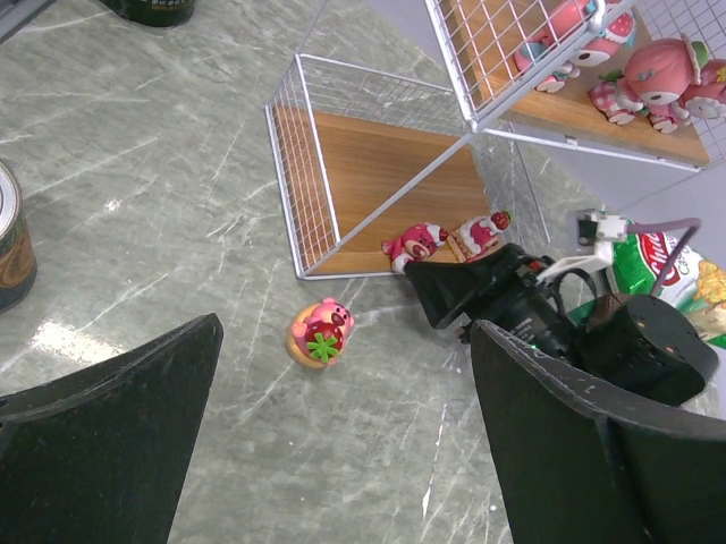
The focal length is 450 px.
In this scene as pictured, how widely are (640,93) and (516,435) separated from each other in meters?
0.273

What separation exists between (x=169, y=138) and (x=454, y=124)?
0.404m

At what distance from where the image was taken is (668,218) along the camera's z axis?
79.8cm

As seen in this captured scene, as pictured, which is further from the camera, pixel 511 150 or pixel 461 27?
pixel 511 150

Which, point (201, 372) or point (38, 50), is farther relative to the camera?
point (38, 50)

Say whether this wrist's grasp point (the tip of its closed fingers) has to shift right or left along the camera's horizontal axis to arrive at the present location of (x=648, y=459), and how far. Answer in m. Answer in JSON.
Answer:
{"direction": "right", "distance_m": 0.043}

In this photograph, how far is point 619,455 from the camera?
0.208 ft

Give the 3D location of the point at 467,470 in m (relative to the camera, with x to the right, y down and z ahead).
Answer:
(0.110, 0.202, 0.455)

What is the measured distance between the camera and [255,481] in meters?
0.348

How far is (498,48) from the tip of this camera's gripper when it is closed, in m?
0.194

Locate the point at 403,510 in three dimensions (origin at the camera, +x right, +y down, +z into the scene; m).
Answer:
(0.038, 0.216, 0.404)

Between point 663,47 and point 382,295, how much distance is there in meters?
0.307

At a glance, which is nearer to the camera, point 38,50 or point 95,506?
point 95,506

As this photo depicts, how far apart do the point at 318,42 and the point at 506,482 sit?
566 mm

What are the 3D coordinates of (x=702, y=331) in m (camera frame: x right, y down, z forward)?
(0.550, 0.091, 0.707)

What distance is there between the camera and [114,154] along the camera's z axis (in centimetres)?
37.5

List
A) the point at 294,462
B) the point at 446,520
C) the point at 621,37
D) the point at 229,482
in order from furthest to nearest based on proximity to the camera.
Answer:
the point at 446,520
the point at 294,462
the point at 229,482
the point at 621,37

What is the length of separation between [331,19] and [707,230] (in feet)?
2.429

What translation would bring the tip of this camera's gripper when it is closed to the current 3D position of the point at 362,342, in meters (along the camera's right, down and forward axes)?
(0.007, 0.050, 0.291)

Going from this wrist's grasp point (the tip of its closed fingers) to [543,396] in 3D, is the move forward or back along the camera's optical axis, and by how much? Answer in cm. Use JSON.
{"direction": "back", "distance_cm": 6.0}

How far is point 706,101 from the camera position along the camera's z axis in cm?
31.4

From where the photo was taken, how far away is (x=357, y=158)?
1.654 feet

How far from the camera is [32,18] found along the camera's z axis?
377 mm

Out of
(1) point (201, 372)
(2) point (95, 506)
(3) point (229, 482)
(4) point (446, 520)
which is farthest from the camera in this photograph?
(4) point (446, 520)

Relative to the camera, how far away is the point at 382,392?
0.434 m

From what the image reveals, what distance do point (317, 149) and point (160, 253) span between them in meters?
0.158

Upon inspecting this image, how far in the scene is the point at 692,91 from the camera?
12.33 inches
